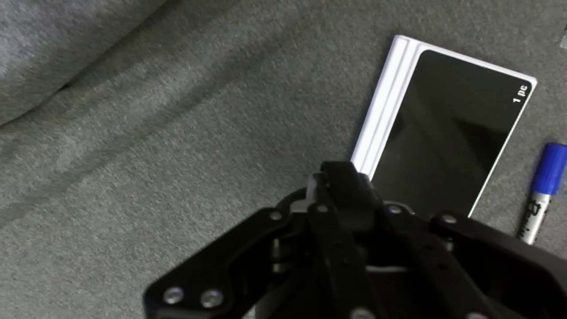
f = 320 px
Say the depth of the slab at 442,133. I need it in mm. ~272 mm
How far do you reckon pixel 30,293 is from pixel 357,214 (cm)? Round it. ~33 cm
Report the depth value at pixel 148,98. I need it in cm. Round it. ~26 cm
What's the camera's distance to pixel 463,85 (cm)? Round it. ~26 cm
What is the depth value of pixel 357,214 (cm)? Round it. ~13 cm
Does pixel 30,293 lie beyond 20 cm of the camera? yes
